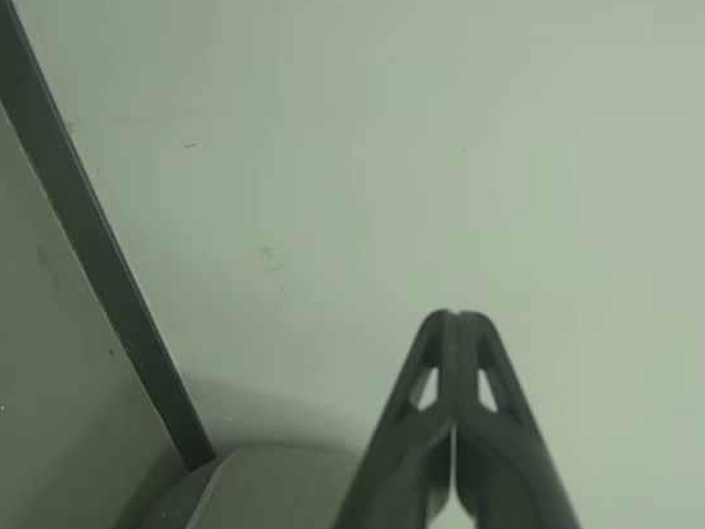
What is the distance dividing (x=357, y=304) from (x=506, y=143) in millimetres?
235

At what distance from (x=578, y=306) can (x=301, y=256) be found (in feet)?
0.954

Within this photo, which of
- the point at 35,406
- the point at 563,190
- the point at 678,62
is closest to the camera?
the point at 678,62

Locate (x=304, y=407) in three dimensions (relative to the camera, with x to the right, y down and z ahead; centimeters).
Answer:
(-5.4, 17.6, 75.9)

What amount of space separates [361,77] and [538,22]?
0.155 metres

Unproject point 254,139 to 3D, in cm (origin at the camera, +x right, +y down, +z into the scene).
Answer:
(-8.6, -11.5, 59.8)

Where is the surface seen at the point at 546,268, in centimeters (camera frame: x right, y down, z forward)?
(19.6, 0.4, 59.5)

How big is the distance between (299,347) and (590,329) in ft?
1.061

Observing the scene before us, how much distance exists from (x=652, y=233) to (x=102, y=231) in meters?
0.555

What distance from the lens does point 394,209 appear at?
60.2 cm

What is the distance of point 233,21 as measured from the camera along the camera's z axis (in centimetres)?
54.8

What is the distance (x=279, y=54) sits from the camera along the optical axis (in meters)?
0.554

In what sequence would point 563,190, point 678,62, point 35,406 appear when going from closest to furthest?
point 678,62 → point 563,190 → point 35,406

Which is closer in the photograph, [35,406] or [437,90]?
[437,90]

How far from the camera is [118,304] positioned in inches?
28.72

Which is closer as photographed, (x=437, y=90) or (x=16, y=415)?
(x=437, y=90)

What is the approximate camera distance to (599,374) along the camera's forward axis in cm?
64.1

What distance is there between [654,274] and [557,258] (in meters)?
0.097

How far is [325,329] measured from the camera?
0.692 m

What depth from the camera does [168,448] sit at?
2.767ft

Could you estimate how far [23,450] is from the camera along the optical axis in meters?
0.632

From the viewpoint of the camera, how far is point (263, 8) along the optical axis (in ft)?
1.762

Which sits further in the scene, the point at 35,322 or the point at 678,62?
the point at 35,322
